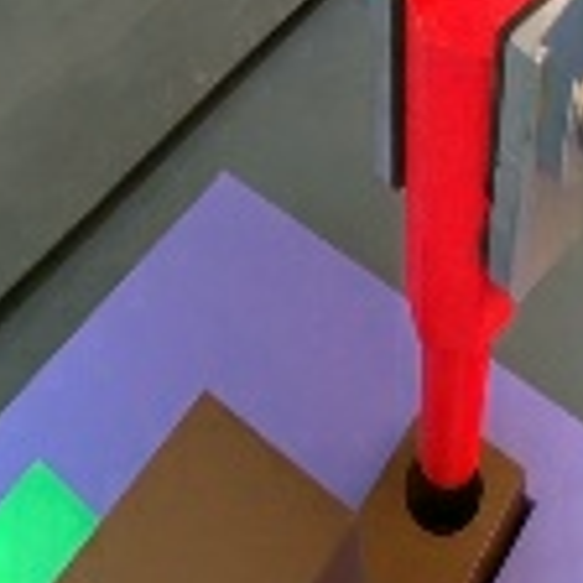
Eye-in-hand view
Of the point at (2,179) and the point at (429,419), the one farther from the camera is the point at (2,179).
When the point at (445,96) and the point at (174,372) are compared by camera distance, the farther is the point at (174,372).
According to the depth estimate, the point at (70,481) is 22.3 centimeters from the camera.
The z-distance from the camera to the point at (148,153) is 37.3 centimeters.
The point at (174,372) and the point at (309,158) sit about 14.1 centimeters from each other.
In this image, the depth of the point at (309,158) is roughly 35.8 centimeters.
